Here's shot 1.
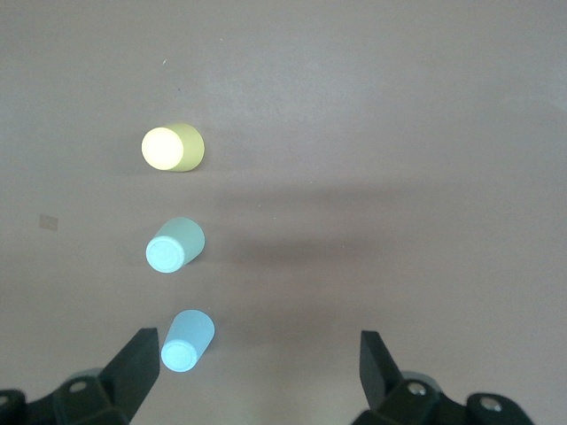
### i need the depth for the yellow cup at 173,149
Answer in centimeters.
About 45.6 cm

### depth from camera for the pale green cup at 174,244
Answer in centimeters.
About 48.1 cm

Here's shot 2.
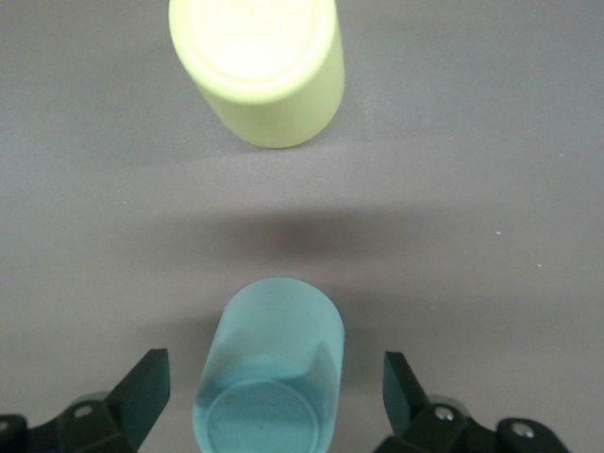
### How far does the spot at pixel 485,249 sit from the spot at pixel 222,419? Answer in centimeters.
About 16.6 cm

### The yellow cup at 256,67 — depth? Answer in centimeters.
About 12.0 cm

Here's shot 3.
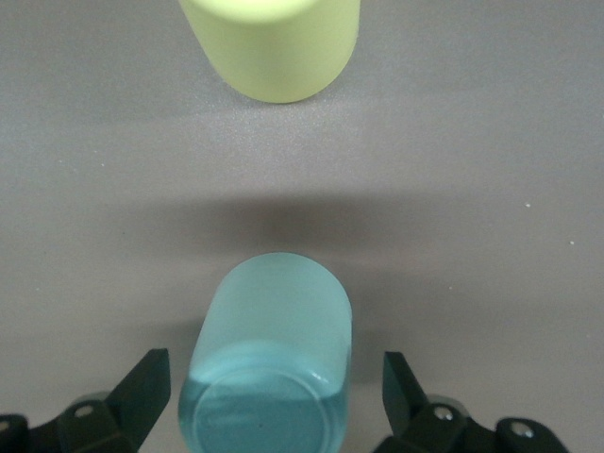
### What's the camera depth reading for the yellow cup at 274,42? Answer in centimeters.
About 11.4 cm

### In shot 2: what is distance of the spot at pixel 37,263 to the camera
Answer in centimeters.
About 21.8 cm

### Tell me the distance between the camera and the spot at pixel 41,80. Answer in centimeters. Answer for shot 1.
About 51.9 cm

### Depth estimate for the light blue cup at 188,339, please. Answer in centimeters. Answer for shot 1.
About 52.8 cm

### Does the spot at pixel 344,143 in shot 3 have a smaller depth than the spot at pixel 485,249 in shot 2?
Yep

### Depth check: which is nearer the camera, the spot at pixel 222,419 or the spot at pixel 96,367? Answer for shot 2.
The spot at pixel 222,419

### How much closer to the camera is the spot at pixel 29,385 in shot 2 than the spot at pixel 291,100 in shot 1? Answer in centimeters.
29.4 cm

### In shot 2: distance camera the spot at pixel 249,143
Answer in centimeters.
About 20.6 cm

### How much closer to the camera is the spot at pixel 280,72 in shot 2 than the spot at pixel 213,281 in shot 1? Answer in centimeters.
46.5 cm

